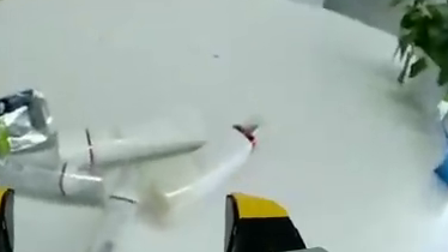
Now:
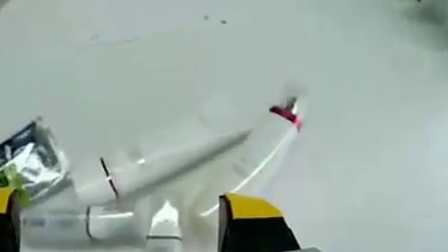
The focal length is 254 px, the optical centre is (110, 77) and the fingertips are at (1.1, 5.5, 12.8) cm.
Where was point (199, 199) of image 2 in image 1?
[158, 182]
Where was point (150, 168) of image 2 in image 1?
[124, 148]
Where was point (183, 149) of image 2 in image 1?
[153, 141]
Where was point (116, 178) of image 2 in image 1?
[96, 148]
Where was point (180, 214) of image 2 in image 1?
[138, 190]
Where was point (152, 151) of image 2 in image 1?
[129, 136]
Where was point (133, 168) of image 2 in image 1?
[111, 144]
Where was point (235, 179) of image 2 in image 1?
[195, 174]
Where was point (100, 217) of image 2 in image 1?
[73, 176]
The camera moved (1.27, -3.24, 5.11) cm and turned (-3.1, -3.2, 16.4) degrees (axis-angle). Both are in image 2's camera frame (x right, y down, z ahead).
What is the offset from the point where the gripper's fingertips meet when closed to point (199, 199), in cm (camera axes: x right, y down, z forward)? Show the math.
Match in image 1: (158, 182)
Lens distortion: too large to triangulate
Estimated depth ≈ 17.2 cm
Right of the camera ≈ 6.9 cm
Down from the camera ≈ 9.5 cm
From the fingertips = (right, down, depth) − fingertips = (6.9, 9.5, 17.2) − (1.1, 5.5, 12.8) = (5.8, 4.0, 4.4) cm
Between the fingers? no
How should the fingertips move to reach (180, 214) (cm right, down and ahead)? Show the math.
Match in image 1: (138, 190)
Lens distortion: too large to triangulate
Estimated depth ≈ 17.8 cm
Right of the camera ≈ 5.7 cm
Down from the camera ≈ 11.0 cm
From the fingertips = (right, down, depth) − fingertips = (5.7, 11.0, 17.8) − (1.1, 5.5, 12.8) = (4.6, 5.5, 5.0) cm
Between the fingers? no
